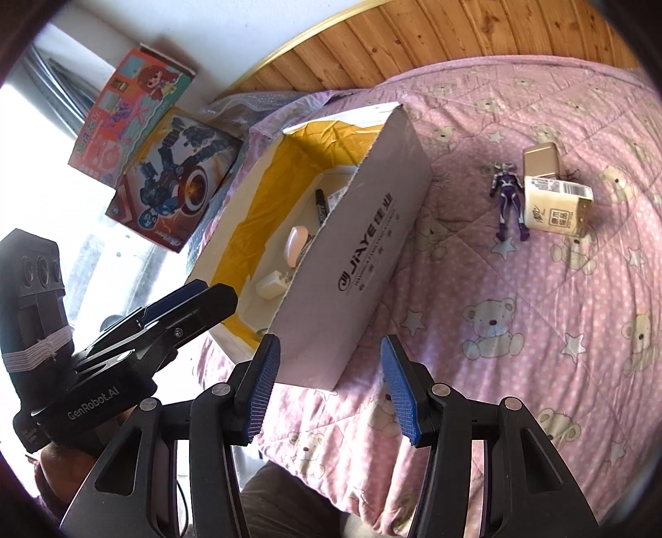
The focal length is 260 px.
> Where along the depth axis is point column 461, row 322, counting from the camera?
a. 21.5 cm b. 39.1 cm
a
> So how far away from us is point column 453, row 151 in this picture?
a. 30.2 cm b. 19.0 cm
a
> which one closer to camera, point column 278, row 458 or point column 434, row 183?
a. point column 434, row 183 b. point column 278, row 458
b
> Quick one: depth of point column 268, row 187?
a. 78.8 cm b. 38.9 cm c. 159.3 cm d. 19.3 cm
b
> From the camera, how far is point column 512, row 100?
a. 27.0 cm b. 17.7 cm c. 41.2 cm
a
> Work out how far point column 281, row 230 is from the camera's viewpoint.
a. 107.4 cm b. 42.4 cm c. 170.8 cm d. 67.5 cm
b
